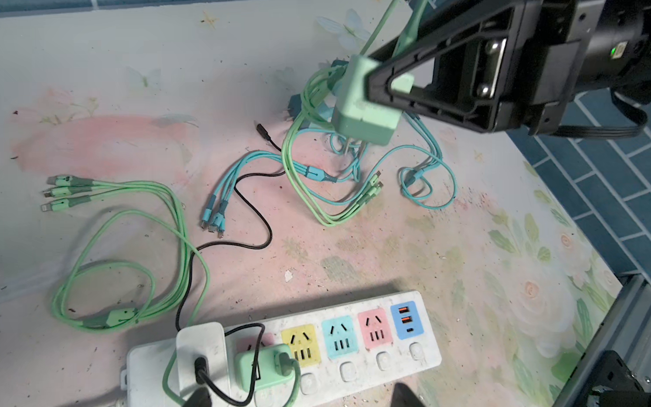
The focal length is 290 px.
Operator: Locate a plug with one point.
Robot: (359, 117)
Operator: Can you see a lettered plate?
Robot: no
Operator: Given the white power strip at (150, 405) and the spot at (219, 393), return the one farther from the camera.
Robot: the white power strip at (150, 405)
